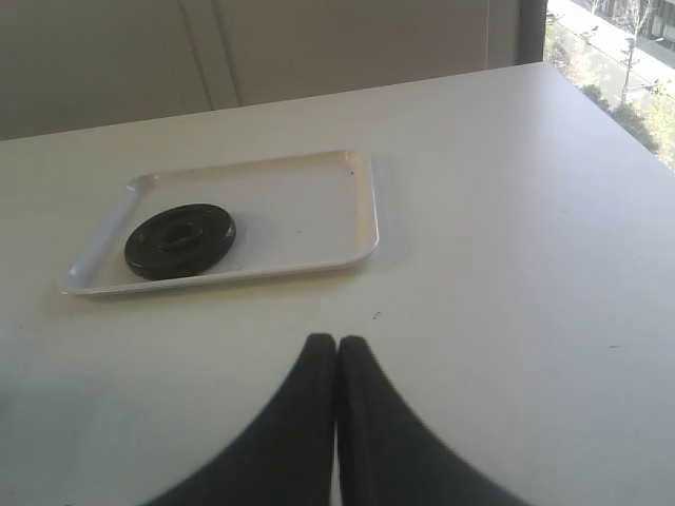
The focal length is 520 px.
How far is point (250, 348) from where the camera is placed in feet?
1.124

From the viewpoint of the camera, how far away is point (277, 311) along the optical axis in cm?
36.8

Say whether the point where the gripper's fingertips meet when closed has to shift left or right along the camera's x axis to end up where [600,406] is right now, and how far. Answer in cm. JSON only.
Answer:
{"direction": "right", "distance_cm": 13.6}

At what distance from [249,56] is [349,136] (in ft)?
0.929

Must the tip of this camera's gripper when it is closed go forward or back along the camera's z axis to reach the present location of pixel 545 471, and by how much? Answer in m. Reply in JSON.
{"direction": "forward", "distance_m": 0.127}

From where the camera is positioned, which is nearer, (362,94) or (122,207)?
(122,207)

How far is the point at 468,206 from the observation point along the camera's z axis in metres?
0.435

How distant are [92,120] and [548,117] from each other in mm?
682

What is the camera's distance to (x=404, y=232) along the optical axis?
42.0cm

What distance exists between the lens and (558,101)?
0.568 metres

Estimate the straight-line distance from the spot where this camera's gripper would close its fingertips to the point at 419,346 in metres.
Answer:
0.211

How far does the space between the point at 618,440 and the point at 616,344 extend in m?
0.063

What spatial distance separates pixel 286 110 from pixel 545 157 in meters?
0.340

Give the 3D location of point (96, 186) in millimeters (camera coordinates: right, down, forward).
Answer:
(-270, -51, 589)

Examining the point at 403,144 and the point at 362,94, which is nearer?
the point at 403,144

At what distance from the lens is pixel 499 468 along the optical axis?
0.252m

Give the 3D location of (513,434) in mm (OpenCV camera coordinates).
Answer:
(89, 103, 265)

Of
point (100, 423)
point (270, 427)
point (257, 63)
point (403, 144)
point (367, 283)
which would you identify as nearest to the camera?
point (270, 427)

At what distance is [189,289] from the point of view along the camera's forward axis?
1.333 feet

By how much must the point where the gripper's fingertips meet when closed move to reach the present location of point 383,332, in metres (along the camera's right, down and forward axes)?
(0.031, 0.034, 0.214)

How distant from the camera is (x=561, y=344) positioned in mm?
306

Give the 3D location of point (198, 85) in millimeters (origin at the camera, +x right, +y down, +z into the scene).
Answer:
(-213, -225, 809)

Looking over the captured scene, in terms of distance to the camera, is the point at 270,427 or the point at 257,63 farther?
the point at 257,63

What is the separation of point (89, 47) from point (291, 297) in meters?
0.610

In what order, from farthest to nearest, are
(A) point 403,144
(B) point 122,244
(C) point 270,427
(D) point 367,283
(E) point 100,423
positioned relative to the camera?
(A) point 403,144 > (B) point 122,244 > (D) point 367,283 > (E) point 100,423 > (C) point 270,427

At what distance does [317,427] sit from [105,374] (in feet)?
1.023

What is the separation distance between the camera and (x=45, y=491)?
0.281 meters
